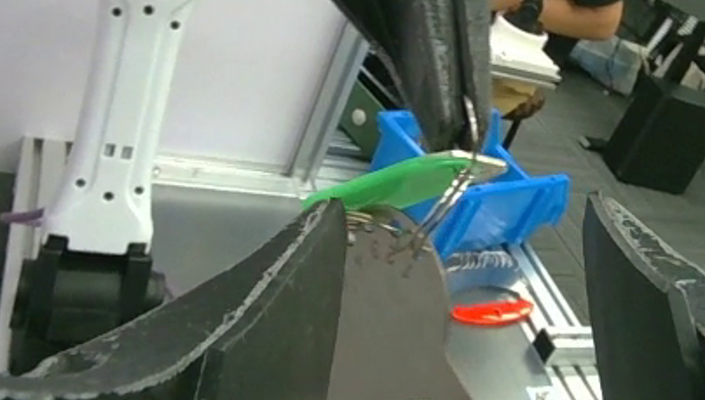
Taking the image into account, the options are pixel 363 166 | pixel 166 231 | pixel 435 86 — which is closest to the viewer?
pixel 435 86

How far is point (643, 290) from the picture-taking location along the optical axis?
97 mm

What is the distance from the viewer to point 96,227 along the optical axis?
0.508m

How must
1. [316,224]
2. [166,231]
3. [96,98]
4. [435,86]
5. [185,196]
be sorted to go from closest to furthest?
[316,224] < [435,86] < [96,98] < [166,231] < [185,196]

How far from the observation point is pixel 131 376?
0.072 meters

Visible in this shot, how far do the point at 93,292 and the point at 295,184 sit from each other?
16.59 inches

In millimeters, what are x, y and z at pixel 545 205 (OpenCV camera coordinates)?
(242, 7, 927)

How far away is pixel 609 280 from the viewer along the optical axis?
11.8cm

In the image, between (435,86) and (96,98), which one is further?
(96,98)

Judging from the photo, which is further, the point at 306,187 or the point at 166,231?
the point at 306,187

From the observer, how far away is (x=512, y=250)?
3.108ft

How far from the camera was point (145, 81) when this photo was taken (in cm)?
49.4

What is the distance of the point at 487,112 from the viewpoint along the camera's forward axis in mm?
159

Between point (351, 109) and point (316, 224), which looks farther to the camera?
point (351, 109)

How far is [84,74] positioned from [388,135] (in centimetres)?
32.4

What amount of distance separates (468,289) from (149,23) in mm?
502

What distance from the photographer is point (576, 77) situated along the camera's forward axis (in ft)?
13.360

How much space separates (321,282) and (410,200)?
5.1 centimetres

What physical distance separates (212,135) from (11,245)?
24.1 centimetres

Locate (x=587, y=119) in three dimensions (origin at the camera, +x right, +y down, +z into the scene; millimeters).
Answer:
(1177, -399, 3651)

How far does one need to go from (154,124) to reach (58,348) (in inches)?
6.26

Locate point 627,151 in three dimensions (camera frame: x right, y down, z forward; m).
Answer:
(1.202, -0.209, 3.168)

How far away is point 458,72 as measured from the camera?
15.6cm
